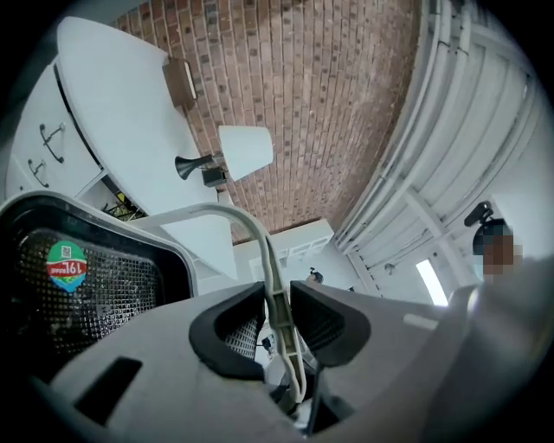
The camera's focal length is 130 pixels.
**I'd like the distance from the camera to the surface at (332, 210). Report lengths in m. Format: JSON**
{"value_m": 1.79}

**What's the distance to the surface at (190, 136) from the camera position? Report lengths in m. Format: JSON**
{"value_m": 0.64}

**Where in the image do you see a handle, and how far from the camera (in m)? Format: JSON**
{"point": [279, 302], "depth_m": 0.10}

